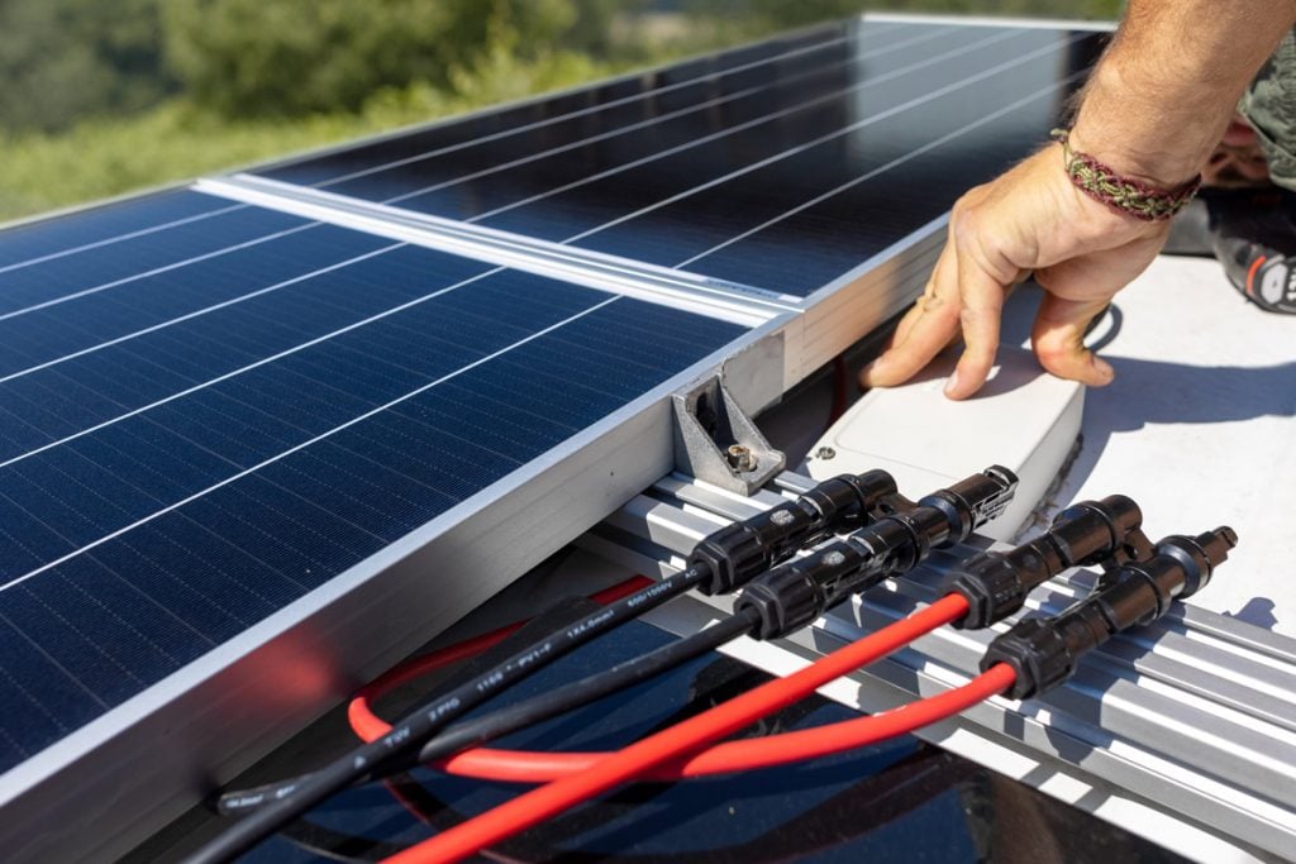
Depth check: which is nearer the camera, the white junction box at pixel (x=961, y=434) or the black connector at pixel (x=875, y=553)? Use a full sentence.
=> Of the white junction box at pixel (x=961, y=434) and the black connector at pixel (x=875, y=553), the camera is closer to the black connector.
Give the 3D distance separating the black connector at pixel (x=875, y=553) and the woven bracelet at pixel (x=1123, y=186). Use inches. A rough figure will do. Use a full sentence.
=> The black connector at pixel (x=875, y=553) and the woven bracelet at pixel (x=1123, y=186) sit about 9in from each other.
How far does the woven bracelet at pixel (x=1123, y=186) lie from the point of view of this shot? Use inches. A rough figure will do. Use a full sentence.
=> Measured from the camera, the woven bracelet at pixel (x=1123, y=186) is 28in away.
